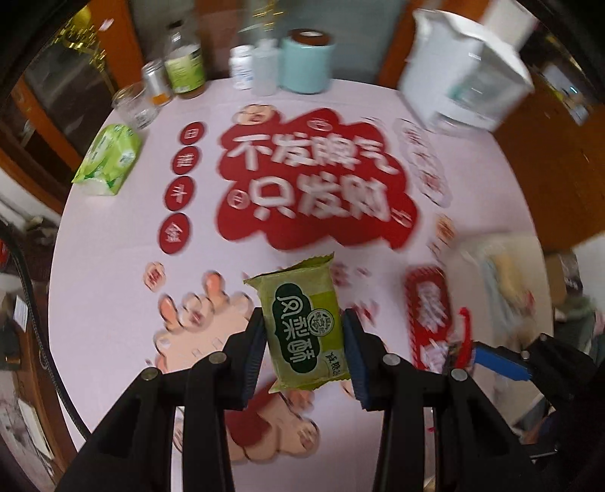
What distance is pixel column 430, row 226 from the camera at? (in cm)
Its depth is about 35.2 centimetres.
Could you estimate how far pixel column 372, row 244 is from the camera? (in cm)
Close to 32.9 centimetres.
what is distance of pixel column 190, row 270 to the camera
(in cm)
Maybe 29.1 centimetres.
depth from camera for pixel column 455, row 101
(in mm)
Depth: 316 millimetres.
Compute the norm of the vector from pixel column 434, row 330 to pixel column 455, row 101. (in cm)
About 44.4 centimetres, straight-line.
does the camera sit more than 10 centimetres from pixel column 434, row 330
Yes
